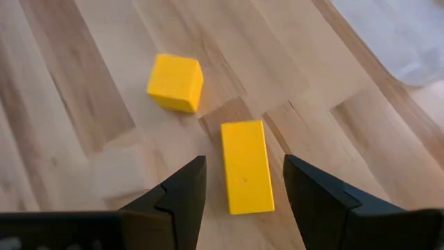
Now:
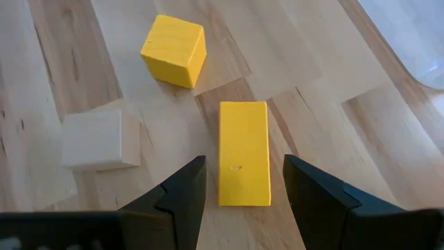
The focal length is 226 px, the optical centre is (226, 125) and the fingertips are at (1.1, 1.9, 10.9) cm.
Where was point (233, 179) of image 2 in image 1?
[240, 190]
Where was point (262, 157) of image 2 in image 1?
[262, 169]
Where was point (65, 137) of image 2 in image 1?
[93, 170]
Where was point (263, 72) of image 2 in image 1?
[257, 89]
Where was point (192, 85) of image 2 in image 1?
[194, 110]
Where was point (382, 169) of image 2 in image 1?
[372, 167]
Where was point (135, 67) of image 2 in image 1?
[142, 98]
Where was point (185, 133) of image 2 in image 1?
[194, 153]
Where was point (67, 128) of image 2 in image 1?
[93, 162]
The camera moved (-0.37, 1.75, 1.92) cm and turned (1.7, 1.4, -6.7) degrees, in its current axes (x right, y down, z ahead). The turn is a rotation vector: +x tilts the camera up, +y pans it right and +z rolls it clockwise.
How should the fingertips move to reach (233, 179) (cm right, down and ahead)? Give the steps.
Match in image 1: (240, 190)
Lens distortion: small
Corrected for the turn = (240, 190) rotated by (-1.7, -1.4, 6.7) degrees = (226, 198)
Parallax in y = 198 − 179 = 19 px
Pixels from centre = 198 − 125 = 73 px
Depth = (focal length × move down − pixels from centre × move ahead) / parallax = (226 × 1.75 − 73 × 1.92) / 19 = (395.5 − 140.16) / 19 = 255.34 / 19 = 13.4 cm
Right of the camera = (x − centre x) × depth / focal length = (233 − 226) × 13.4 / 226 = 0.4 cm
Down from the camera = (y − centre y) × depth / focal length = (179 − 125) × 13.4 / 226 = 3.2 cm
Offset = (right, down, depth) − fingertips = (0.4, 3.2, 13.4) − (1.1, 1.9, 10.9) = (-0.7, 1.3, 2.5) cm
Would closing now pinch that exact spot? no
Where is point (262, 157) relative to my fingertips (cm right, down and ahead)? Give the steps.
Match in image 1: (262, 169)
Lens distortion: small
Corrected for the turn = (262, 169) rotated by (-1.7, -1.4, 6.7) degrees = (251, 179)
Parallax in y = 179 − 157 = 22 px
Pixels from centre = 179 − 125 = 54 px
Depth = (focal length × move down − pixels from centre × move ahead) / parallax = (226 × 1.75 − 54 × 1.92) / 22 = (395.5 − 103.68) / 22 = 291.82 / 22 = 13.3 cm
Right of the camera = (x − centre x) × depth / focal length = (262 − 226) × 13.3 / 226 = 2.1 cm
Down from the camera = (y − centre y) × depth / focal length = (157 − 125) × 13.3 / 226 = 1.9 cm
Offset = (right, down, depth) − fingertips = (2.1, 1.9, 13.3) − (1.1, 1.9, 10.9) = (1.0, 0.0, 2.4) cm
Would closing now pinch that exact spot? no
